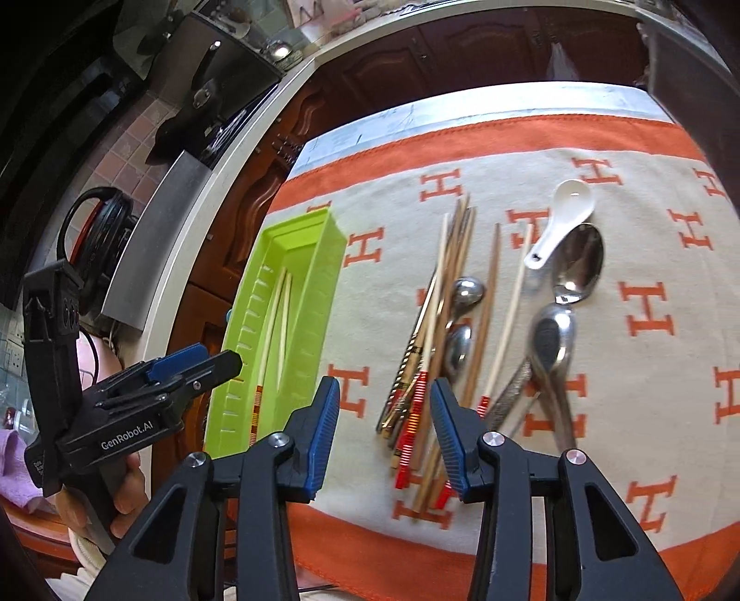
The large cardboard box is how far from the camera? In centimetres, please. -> Not in frame
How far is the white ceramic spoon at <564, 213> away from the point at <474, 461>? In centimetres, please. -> 23
